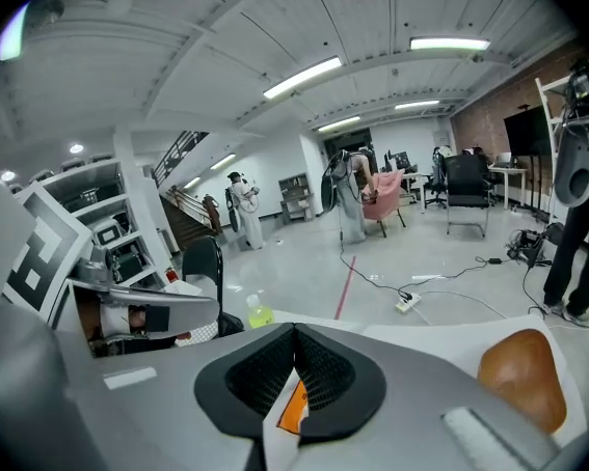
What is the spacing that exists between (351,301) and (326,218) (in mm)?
2944

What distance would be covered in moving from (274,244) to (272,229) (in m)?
1.123

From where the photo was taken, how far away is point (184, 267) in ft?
2.543

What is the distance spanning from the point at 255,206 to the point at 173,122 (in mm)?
2104

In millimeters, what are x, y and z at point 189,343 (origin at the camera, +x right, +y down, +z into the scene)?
(-400, 404, 450)

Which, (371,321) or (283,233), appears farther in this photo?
(283,233)

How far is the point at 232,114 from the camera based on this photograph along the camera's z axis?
2747mm

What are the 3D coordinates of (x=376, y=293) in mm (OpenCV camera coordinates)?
(634, 439, 1082)

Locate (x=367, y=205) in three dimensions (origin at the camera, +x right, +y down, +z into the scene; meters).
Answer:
(1.009, -0.421, 2.063)

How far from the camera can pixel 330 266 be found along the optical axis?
1.673 meters

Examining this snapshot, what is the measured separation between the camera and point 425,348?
27.4 cm

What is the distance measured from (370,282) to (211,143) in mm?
5024

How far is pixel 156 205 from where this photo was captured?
3089 mm

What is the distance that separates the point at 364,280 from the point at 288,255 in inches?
49.00

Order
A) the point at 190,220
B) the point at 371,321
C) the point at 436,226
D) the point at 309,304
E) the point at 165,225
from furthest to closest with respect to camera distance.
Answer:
the point at 190,220 → the point at 165,225 → the point at 436,226 → the point at 309,304 → the point at 371,321

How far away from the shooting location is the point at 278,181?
4.468m

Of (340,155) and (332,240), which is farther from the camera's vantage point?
(332,240)

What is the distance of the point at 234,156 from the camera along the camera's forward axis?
4551 millimetres

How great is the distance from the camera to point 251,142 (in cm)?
444.9

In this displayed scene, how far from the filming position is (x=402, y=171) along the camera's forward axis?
1922 millimetres

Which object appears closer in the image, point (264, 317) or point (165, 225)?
point (264, 317)

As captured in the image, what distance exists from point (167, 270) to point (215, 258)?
181.8cm

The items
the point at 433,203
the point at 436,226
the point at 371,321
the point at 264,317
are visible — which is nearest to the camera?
the point at 264,317
